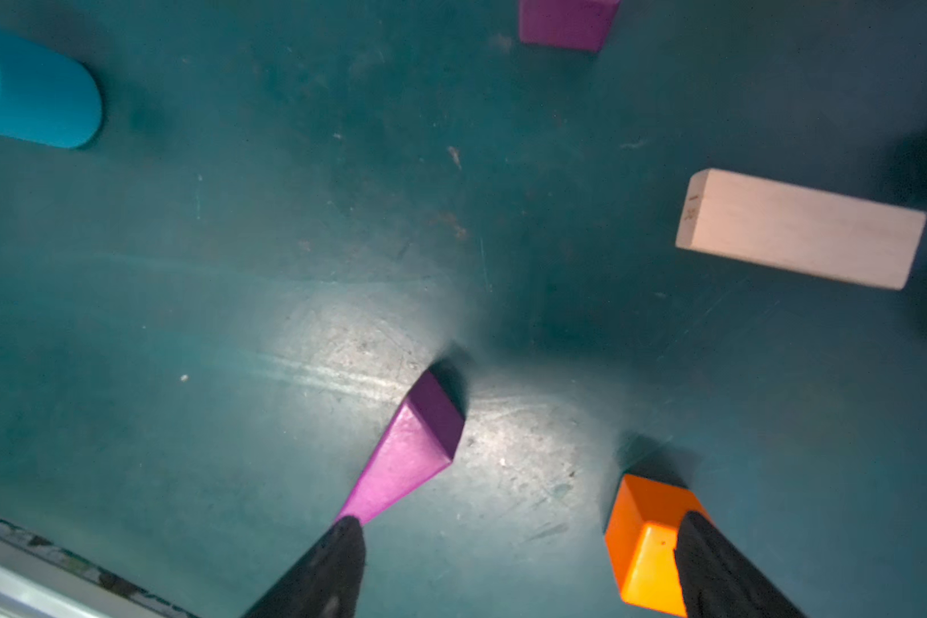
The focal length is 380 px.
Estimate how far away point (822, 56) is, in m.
0.14
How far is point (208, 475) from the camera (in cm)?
16.0
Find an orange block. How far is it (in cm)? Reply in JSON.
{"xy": [645, 544], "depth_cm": 13.0}
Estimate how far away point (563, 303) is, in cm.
14.8
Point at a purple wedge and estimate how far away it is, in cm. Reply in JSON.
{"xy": [414, 450], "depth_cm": 12.6}
